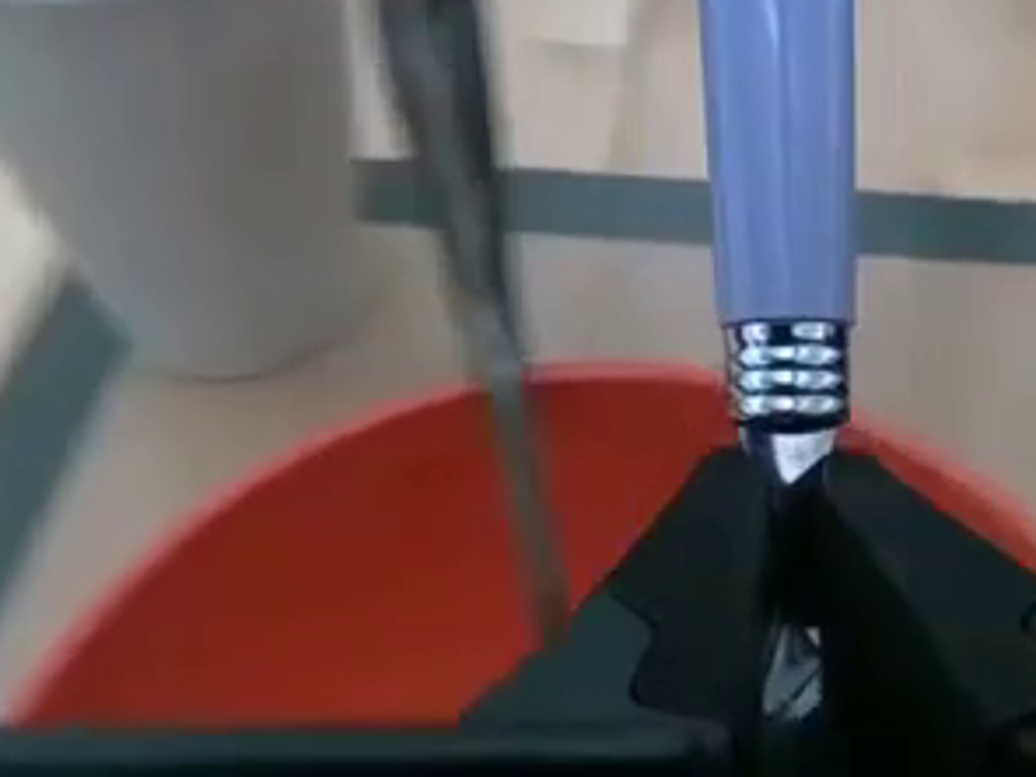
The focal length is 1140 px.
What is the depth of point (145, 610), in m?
0.15
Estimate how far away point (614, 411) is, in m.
0.17
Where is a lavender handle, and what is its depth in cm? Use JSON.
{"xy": [768, 22], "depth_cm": 10.4}
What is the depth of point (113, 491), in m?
0.24
